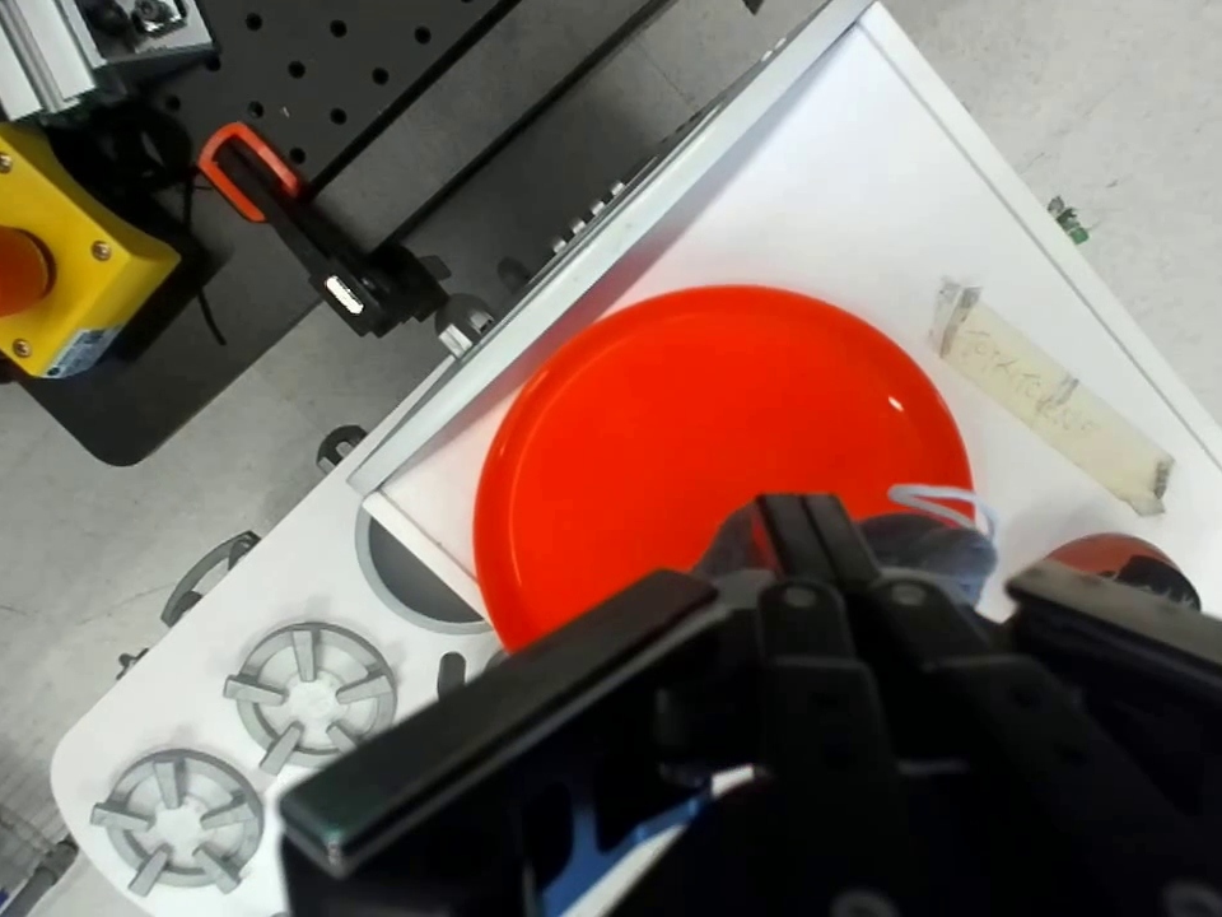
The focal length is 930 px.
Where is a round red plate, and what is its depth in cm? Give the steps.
Pixel: (731, 396)
Edges: (475, 513), (909, 358)
Size in pixels = √((909 - 475)² + (513 - 358)²) = 461 px
True size ≈ 16.5 cm
Distance from the camera = focal length × true size / size in pixels = 930 × 16.5 / 461 = 33.3 cm
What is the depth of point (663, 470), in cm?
34.9
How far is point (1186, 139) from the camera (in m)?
1.12
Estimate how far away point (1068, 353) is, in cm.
34.6
